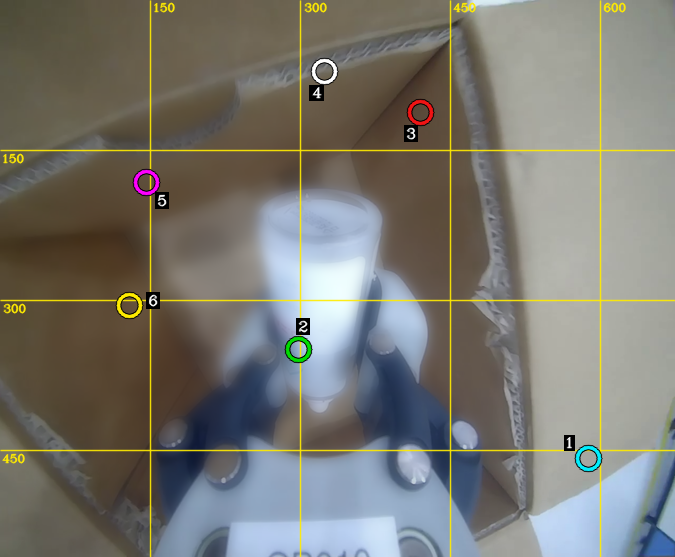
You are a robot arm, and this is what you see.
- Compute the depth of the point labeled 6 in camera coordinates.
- 192 mm.
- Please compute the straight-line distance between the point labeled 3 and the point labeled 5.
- 149 mm.
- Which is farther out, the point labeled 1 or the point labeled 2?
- The point labeled 1.
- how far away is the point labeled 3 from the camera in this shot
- 131 mm.
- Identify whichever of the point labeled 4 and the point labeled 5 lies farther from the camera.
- The point labeled 5.
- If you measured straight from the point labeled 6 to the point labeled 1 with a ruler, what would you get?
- 358 mm.
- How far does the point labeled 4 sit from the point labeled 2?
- 105 mm.
